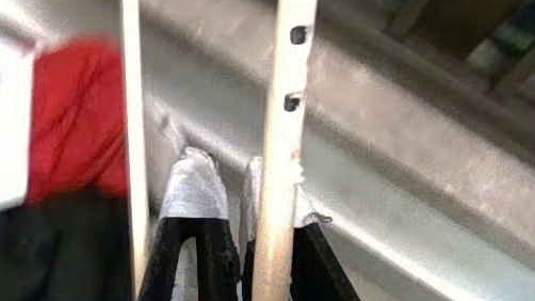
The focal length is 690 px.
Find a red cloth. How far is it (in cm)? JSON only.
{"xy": [78, 142], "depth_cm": 61.3}
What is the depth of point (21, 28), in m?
1.027
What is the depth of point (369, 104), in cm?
78.2
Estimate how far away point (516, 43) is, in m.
0.736
